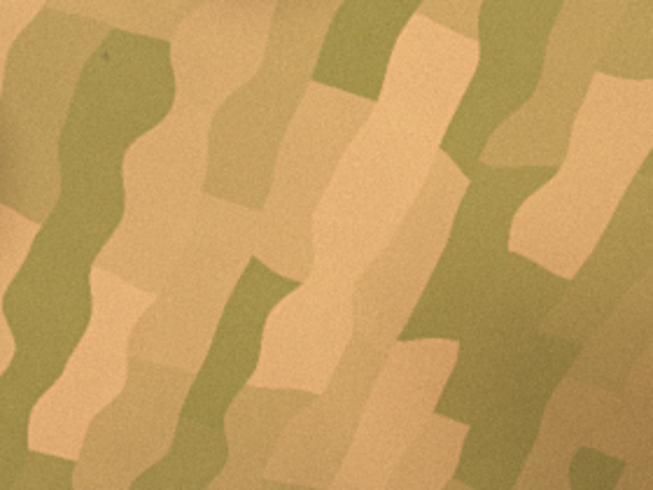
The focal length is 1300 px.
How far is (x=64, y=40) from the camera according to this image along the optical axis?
0.665ft

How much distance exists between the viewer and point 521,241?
0.229m

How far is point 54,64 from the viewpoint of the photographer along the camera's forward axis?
0.205 meters

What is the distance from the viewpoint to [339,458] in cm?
25.1

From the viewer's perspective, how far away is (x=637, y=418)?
0.252 meters

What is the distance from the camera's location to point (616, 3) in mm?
207
